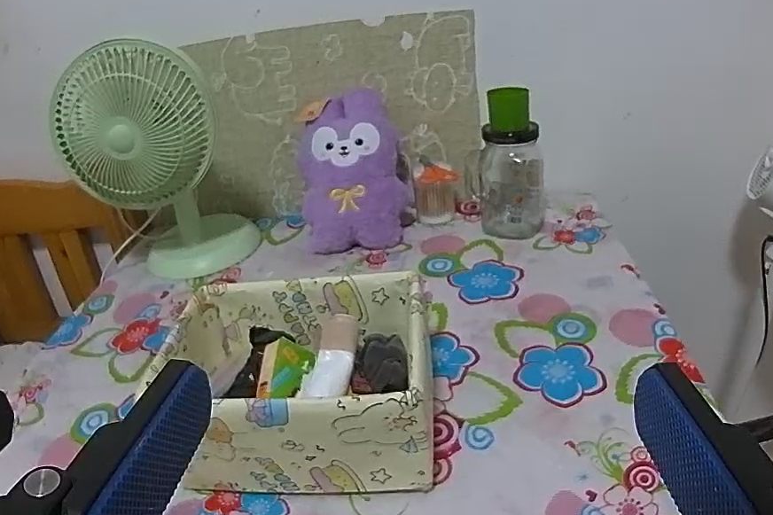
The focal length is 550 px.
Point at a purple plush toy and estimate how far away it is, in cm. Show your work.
Position in the image: (354, 197)
Edge pixels: (303, 175), (395, 166)
Size in pixels = sqrt((395 - 303)^2 + (175 - 166)^2) = 92 px
Physical size: about 12.3 cm
Distance = focal length * physical size / size in pixels = 550 * 12.3 / 92 = 73.5 cm
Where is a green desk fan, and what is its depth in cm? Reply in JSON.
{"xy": [132, 117], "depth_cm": 54.8}
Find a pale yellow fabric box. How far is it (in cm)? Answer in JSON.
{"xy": [354, 441], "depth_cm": 32.4}
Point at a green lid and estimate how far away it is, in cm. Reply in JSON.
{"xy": [506, 105], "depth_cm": 63.5}
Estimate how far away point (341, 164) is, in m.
0.694
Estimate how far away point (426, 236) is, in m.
0.722
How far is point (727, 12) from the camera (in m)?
0.702
